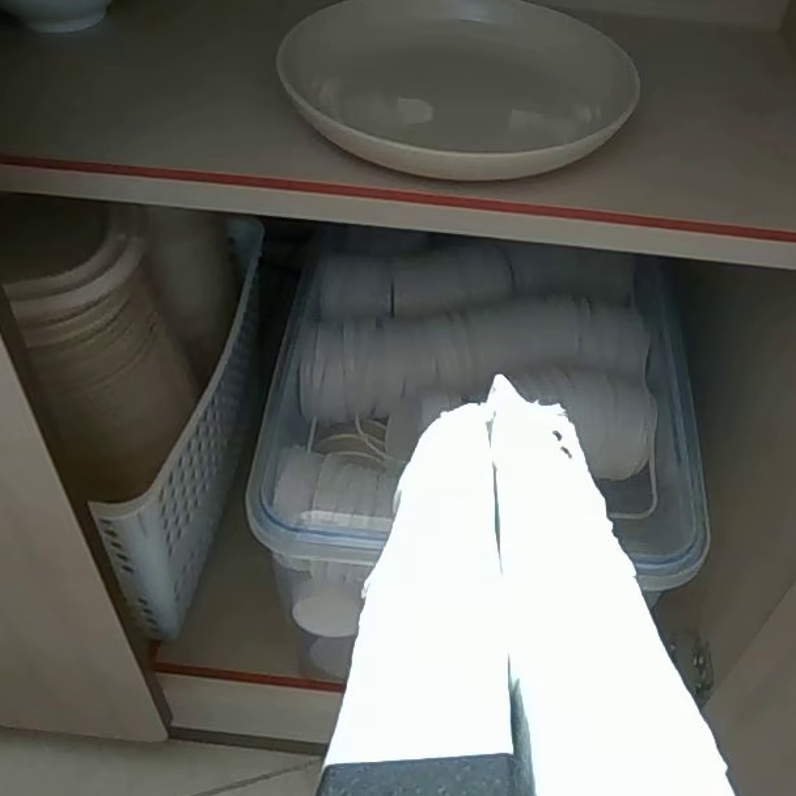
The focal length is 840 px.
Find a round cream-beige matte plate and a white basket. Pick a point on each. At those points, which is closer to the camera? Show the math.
Round cream-beige matte plate: pixel (461, 87), depth ~ 49.7 cm
White basket: pixel (159, 525), depth ~ 60.4 cm
Compare the depths: 49.7 < 60.4
Closer to the camera: round cream-beige matte plate
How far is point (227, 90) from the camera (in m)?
0.476
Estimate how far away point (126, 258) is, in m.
0.524
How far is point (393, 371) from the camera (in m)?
0.652
